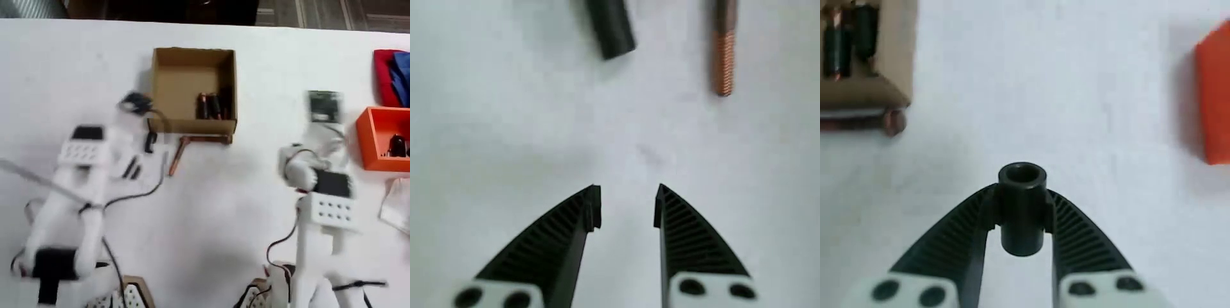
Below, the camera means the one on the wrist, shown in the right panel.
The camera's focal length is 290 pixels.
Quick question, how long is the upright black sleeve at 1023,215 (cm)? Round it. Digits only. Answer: 4
